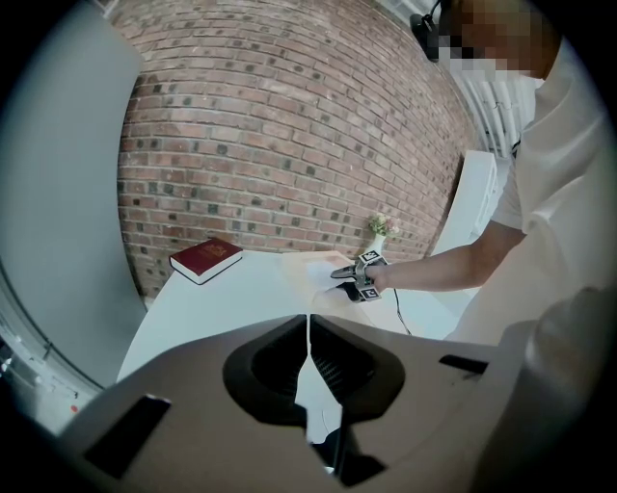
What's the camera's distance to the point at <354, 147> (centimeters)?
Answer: ~64.3 centimeters
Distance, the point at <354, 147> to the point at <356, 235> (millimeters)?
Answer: ~501 millimeters
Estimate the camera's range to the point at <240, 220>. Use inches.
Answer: ~24.5 inches
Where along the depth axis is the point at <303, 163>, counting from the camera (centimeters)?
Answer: ~60.5 centimeters
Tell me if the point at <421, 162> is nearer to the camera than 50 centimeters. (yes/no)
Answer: No
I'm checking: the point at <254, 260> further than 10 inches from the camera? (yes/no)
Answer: Yes
